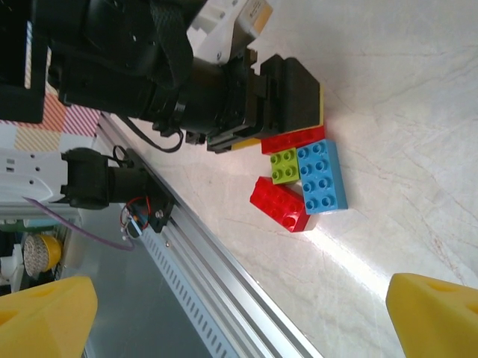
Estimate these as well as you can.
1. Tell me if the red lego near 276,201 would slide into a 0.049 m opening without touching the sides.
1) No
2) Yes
2
